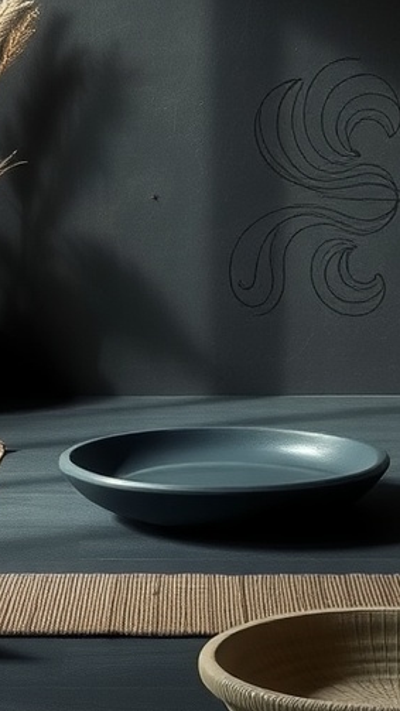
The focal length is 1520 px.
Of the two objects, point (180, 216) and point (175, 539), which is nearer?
point (175, 539)

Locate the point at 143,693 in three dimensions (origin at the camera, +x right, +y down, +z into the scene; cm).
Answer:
(-6, 38, 174)

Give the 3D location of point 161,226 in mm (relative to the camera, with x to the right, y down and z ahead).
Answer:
(-101, -339, 3986)

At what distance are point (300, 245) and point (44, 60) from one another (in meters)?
0.83

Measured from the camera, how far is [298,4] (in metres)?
3.91

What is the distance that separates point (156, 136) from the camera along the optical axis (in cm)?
396

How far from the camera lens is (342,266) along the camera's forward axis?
399cm

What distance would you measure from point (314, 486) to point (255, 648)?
79cm

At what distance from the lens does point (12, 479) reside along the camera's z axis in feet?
9.58

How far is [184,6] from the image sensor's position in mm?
3916

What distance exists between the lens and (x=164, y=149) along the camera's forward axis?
13.0 ft

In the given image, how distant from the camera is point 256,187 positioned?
3968 mm

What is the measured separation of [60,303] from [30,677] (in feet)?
7.50

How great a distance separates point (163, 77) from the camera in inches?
155

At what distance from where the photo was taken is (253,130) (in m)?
3.95

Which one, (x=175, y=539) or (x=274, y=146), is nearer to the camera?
(x=175, y=539)

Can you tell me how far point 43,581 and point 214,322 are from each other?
1.91 meters

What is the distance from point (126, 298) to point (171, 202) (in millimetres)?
282

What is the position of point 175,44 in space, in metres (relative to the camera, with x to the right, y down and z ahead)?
(-0.06, -0.82, 3.93)

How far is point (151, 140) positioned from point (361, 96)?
22.2 inches
